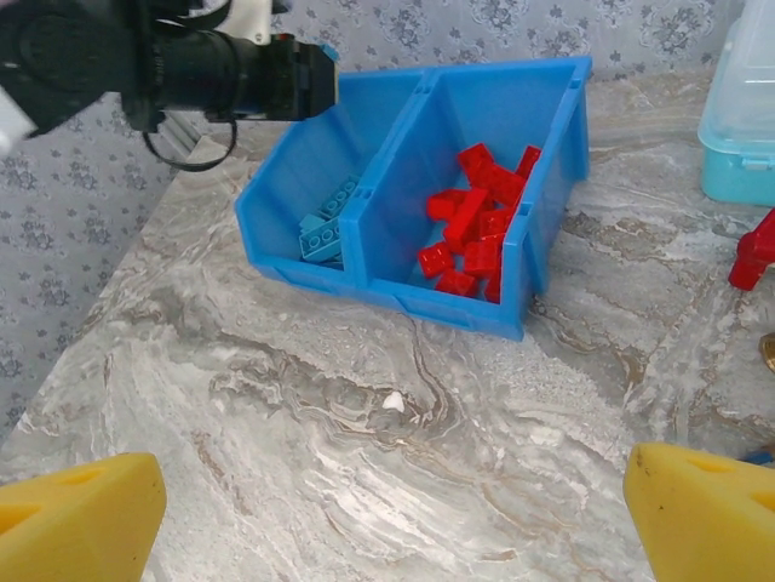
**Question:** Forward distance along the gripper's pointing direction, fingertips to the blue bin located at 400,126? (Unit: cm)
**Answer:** around 40.6 centimetres

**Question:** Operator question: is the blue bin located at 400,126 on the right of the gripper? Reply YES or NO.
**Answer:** YES

